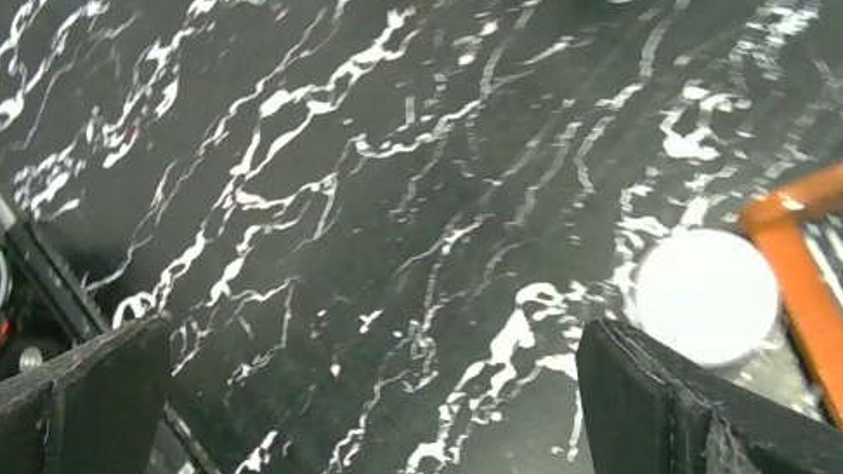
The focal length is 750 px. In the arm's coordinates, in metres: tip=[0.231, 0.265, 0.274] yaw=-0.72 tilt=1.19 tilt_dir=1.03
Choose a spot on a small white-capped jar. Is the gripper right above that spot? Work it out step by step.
Small white-capped jar: pixel (706, 296)
Where the gripper would land: (591, 408)
Error right in the picture ≈ 0.061 m
Error up in the picture ≈ 0.043 m
Picture right, in the arm's axes = (cos(yaw), sin(yaw)) = (cos(-0.72), sin(-0.72)) = (0.752, -0.659)
Picture up, in the arm's axes = (-sin(yaw), cos(yaw)) = (0.659, 0.752)
Move = error right × picture right + error up × picture up = 0.061 × (0.752, -0.659) + 0.043 × (0.659, 0.752) = (0.074, -0.008) m
Target = tip + move = (0.231, 0.265) + (0.074, -0.008) = (0.305, 0.257) m
Length of the move = √(0.074² + (-0.008)²) = 0.074 m
Lined up (within 0.02 m)? 0.074 ≥ 0.02, so no
